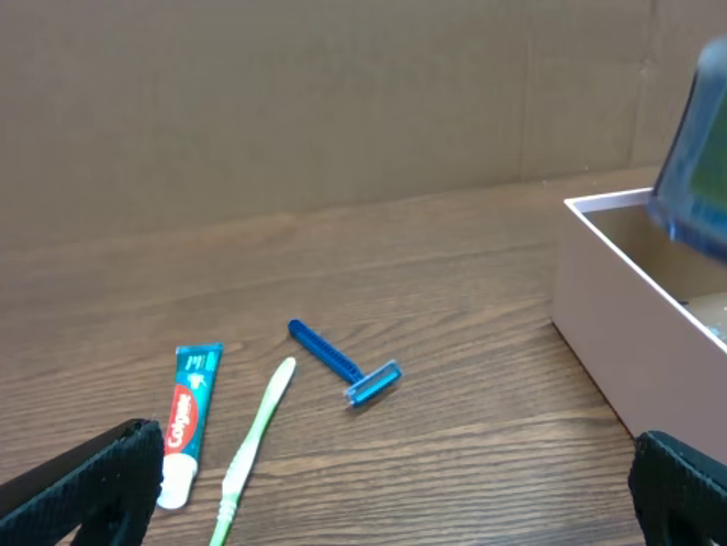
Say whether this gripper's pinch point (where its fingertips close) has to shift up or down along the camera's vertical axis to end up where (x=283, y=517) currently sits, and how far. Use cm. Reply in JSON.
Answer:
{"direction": "down", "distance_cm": 9.8}

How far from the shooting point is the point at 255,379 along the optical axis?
36.6 cm

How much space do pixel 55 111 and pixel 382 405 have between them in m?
0.473

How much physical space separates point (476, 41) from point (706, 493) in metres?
0.542

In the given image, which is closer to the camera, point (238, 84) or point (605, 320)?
point (605, 320)

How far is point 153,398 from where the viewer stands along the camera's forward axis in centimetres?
36.3

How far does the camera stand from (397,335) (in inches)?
15.25

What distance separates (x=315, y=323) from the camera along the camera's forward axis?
0.415m

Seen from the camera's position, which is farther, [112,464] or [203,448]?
[203,448]

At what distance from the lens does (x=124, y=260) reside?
563 millimetres

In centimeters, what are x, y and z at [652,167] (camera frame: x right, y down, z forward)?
(36.9, -13.5, 60.3)

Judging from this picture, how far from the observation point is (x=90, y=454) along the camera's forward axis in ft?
0.256

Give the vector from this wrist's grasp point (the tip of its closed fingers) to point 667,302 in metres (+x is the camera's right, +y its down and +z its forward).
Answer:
(0.140, -0.020, 0.130)

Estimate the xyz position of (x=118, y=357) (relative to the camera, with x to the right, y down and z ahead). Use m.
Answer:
(-0.198, 0.068, 0.410)

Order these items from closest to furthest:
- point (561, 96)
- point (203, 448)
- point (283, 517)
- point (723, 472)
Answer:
point (723, 472) < point (283, 517) < point (203, 448) < point (561, 96)

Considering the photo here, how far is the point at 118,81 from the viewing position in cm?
52.5

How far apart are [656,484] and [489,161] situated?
553mm

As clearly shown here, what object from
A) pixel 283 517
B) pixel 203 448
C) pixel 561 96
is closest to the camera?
pixel 283 517

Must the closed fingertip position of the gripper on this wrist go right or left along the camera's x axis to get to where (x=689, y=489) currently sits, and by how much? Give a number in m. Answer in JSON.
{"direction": "right", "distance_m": 0.046}

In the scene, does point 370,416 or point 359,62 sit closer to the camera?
point 370,416

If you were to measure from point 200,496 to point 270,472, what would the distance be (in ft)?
0.132

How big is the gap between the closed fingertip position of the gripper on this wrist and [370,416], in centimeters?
23.3

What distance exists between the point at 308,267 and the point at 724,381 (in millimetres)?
370

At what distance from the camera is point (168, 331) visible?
0.433 metres

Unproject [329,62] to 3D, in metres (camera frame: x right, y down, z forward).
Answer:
(-0.035, -0.224, 0.528)

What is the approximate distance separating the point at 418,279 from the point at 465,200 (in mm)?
179

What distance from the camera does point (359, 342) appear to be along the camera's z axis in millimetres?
386
